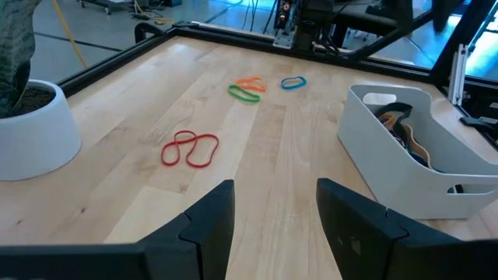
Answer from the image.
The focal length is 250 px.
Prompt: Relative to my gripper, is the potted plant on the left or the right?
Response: Left

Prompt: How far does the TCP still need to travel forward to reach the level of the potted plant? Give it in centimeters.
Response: Around 14.5 cm

